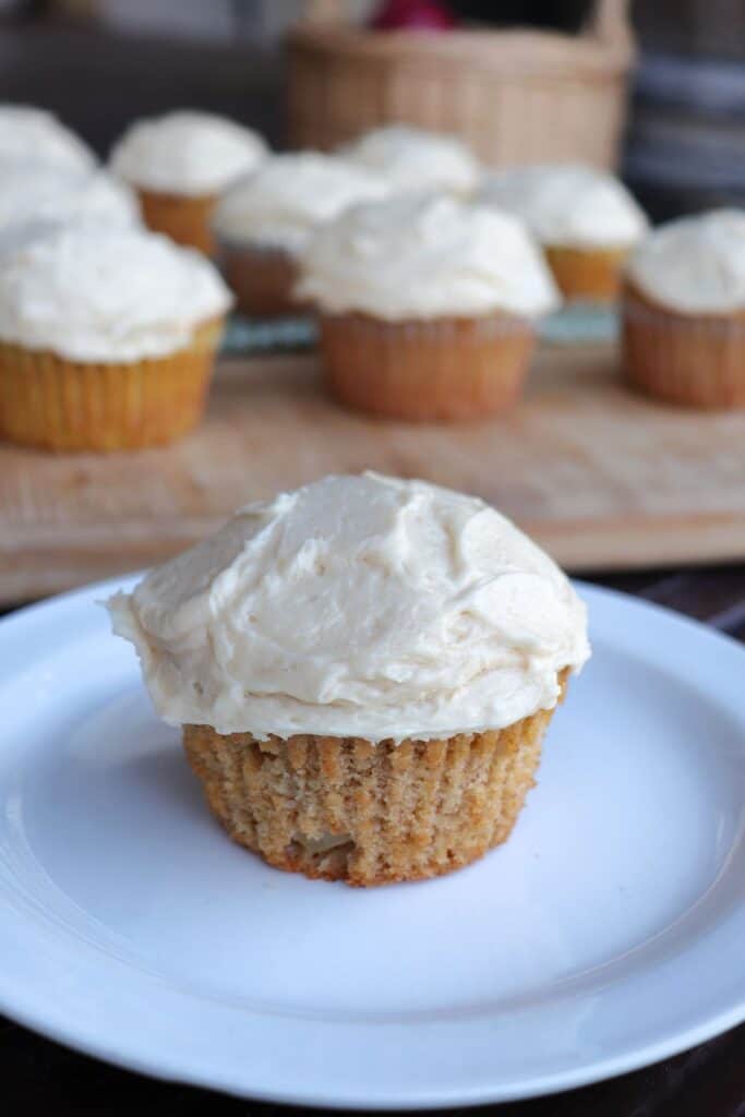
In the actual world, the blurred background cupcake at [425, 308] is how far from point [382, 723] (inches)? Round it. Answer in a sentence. I'd say 9 in.
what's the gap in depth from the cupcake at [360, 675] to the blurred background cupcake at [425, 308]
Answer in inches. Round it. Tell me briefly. 9 in farther.
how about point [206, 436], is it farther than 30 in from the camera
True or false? false
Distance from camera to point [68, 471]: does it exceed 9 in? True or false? true
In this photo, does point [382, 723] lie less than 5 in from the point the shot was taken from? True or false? false
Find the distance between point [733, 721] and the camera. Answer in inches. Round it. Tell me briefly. Somewhere near 14 in.
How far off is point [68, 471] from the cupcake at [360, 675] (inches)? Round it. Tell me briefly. Roughly 8 in.
